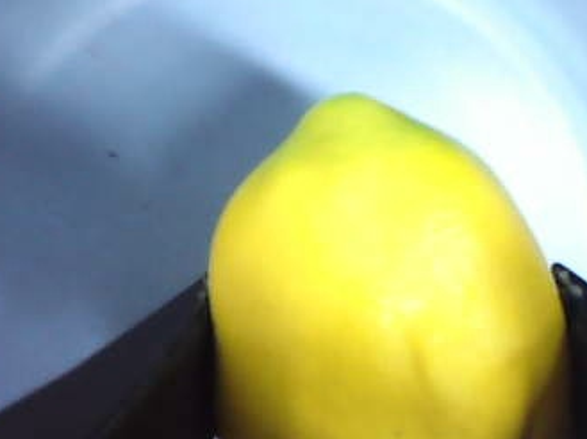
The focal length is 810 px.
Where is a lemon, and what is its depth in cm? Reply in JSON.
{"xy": [389, 325], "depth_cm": 9.8}
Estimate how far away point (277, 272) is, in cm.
10.5
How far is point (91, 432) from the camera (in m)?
0.082
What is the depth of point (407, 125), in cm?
12.2
